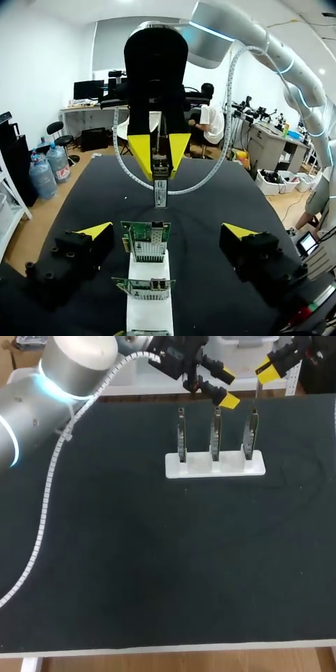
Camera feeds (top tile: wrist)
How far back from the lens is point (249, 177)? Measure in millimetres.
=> Looks like 563 millimetres.
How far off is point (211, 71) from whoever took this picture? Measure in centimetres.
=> I'd say 237.3 centimetres.
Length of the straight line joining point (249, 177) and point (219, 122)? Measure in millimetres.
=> Looks like 1593 millimetres.
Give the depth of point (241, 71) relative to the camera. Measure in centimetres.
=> It's about 225.2 centimetres away.
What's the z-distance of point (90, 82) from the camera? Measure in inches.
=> It's 84.6 inches away.
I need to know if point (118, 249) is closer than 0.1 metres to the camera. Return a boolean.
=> False
